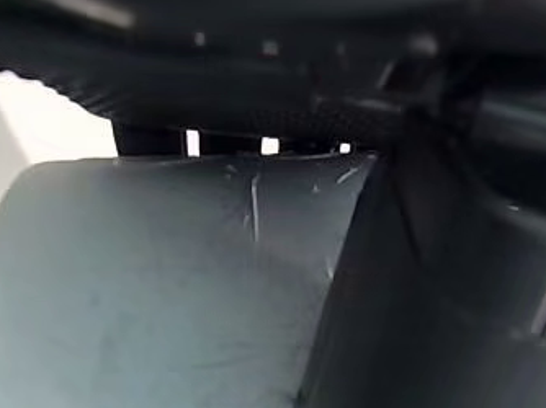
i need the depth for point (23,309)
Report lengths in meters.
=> about 0.086m
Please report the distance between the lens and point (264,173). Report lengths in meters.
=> about 0.092m
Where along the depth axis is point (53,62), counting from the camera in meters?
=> about 0.059m
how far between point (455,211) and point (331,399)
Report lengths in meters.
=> about 0.033m
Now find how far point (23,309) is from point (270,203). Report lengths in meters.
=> about 0.045m
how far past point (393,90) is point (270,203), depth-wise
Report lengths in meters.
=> about 0.033m
